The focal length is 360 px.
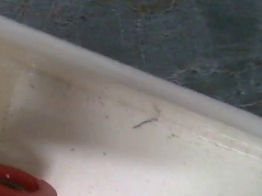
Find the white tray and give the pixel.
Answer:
[154,99]

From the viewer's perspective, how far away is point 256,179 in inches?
5.38

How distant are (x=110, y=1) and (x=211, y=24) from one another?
0.036m

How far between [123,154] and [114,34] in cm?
4.3

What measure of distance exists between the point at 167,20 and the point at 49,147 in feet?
0.204

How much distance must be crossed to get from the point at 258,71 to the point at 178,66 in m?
0.028

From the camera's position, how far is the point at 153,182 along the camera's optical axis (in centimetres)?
13.4

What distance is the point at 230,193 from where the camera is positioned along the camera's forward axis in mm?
136

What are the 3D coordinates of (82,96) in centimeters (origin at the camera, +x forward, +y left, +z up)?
(13.2, 1.8, 0.0)

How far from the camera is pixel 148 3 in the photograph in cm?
13.2

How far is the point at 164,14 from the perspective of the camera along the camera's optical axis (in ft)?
0.436

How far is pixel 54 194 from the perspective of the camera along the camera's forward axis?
0.120 m

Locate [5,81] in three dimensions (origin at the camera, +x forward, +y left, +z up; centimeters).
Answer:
(12.5, 4.4, 0.6)

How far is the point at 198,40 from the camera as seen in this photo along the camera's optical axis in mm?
134

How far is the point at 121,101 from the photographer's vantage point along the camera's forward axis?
13.3 cm
